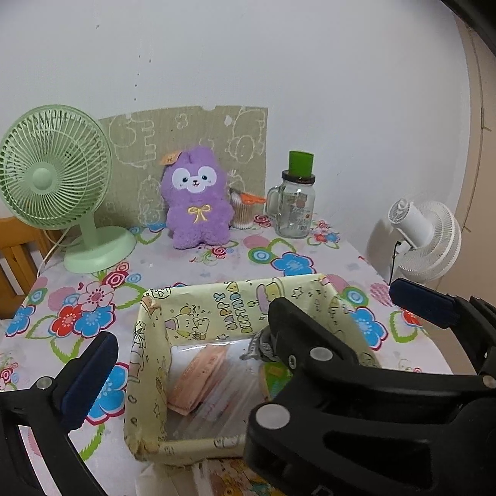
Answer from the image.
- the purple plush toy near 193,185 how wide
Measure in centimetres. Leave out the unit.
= 12.0
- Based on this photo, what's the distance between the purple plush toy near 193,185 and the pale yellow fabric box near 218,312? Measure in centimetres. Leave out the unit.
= 29.4
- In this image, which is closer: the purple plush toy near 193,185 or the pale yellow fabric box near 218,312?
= pale yellow fabric box
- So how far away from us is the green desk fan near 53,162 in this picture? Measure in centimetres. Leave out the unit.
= 25.6
